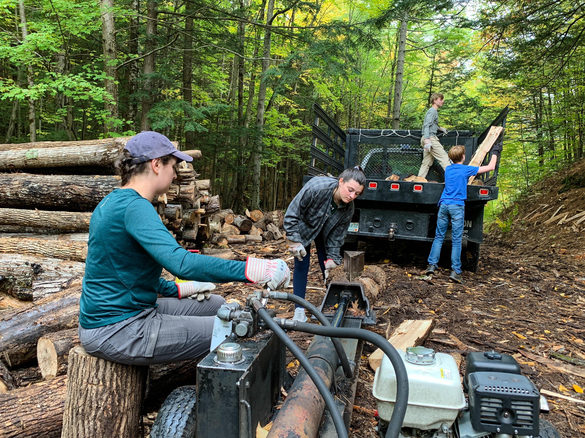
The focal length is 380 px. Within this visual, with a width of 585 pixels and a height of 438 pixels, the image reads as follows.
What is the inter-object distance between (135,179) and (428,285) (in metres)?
4.63

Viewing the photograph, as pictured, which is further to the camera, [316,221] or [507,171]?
[507,171]

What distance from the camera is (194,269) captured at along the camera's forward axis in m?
1.80

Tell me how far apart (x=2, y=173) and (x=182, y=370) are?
521 centimetres

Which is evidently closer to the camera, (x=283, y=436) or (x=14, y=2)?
(x=283, y=436)

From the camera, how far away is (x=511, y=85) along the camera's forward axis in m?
14.7

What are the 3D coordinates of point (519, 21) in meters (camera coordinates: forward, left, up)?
(7.65, -4.58, 4.00)

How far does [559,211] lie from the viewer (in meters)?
9.78

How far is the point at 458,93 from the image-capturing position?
1734 cm

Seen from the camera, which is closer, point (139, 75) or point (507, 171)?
point (139, 75)

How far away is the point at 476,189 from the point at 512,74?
5.43 meters

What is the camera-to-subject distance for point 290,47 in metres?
11.6

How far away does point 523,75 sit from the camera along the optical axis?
1060cm

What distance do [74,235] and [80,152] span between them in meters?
1.27

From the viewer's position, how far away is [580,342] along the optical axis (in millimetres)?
3629

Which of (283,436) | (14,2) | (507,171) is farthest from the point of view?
(507,171)

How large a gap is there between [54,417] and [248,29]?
13.2 metres

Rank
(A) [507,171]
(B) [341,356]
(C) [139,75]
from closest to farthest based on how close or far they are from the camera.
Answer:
(B) [341,356]
(C) [139,75]
(A) [507,171]

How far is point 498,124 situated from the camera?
6.09 meters

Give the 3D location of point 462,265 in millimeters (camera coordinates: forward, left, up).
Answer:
(6723, -3015, -822)

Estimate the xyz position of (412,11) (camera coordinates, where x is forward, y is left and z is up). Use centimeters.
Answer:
(911, -288, 499)

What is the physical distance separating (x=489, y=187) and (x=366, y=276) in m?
2.39

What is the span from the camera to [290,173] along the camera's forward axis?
26.2 m
